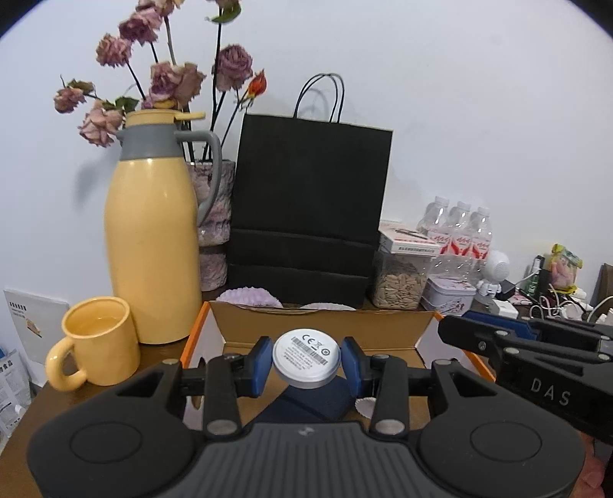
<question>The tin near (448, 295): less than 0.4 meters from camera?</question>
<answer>no</answer>
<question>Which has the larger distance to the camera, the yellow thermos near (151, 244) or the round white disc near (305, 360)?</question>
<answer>yellow thermos</answer>
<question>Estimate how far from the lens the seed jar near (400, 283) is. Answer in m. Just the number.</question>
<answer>0.510</answer>
